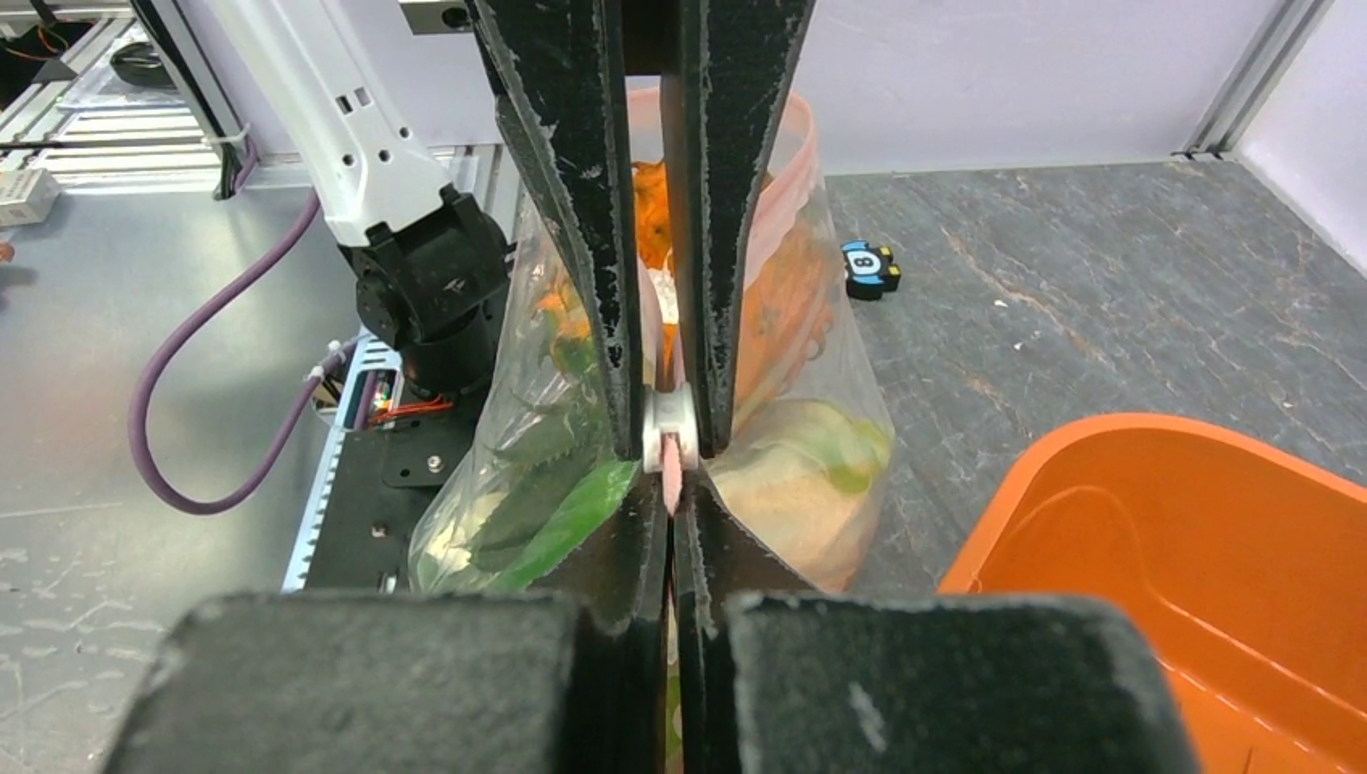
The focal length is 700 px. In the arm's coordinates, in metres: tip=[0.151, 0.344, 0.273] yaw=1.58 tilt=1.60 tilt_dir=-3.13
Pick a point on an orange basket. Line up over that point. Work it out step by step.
Orange basket: at (1155, 515)
Going straight down, the gripper lands at: (672, 467)
Gap right in the image ≈ 0.214 m
Gap up in the image ≈ 0.073 m, after correcting for the viewing angle (in raw pixels, the point is below the landing spot)
Image right, in the arm's axes = (cos(yaw), sin(yaw)) = (cos(1.58), sin(1.58)) = (-0.009, 1.000)
Image up, in the arm's axes = (-sin(yaw), cos(yaw)) = (-1.000, -0.009)
Move = gap right × image right + gap up × image up = 0.214 × (-0.009, 1.000) + 0.073 × (-1.000, -0.009) = (-0.075, 0.213) m
Goal = tip + move = (0.151, 0.344) + (-0.075, 0.213) = (0.076, 0.557) m
Length of the move = √((-0.075)² + 0.213²) = 0.226 m
Lined up already (within 0.02 m)? 0.226 ≥ 0.02, so no
